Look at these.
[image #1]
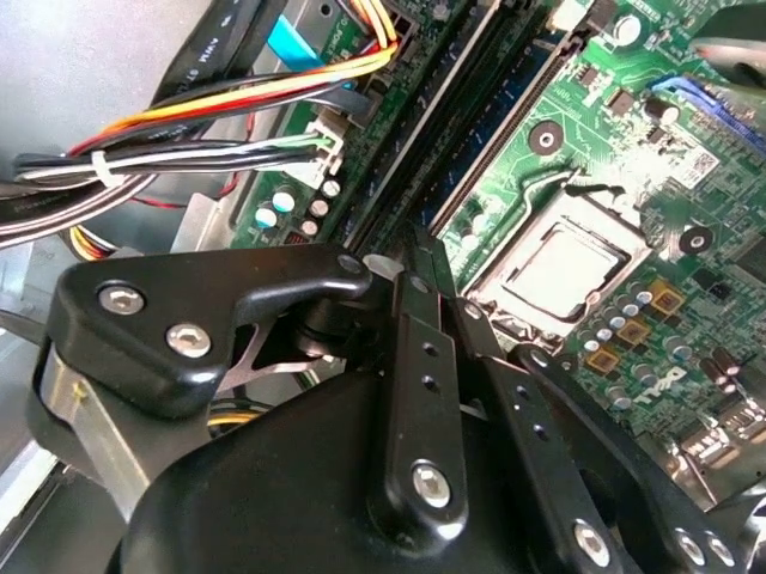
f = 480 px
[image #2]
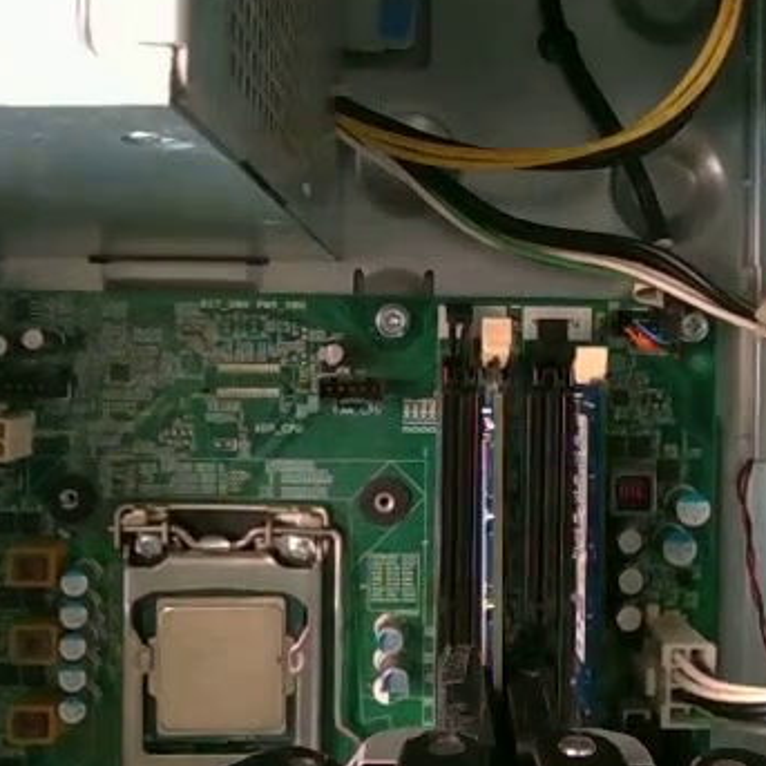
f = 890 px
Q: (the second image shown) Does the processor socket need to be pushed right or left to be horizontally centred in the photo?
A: Right.
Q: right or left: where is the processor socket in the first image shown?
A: Right.
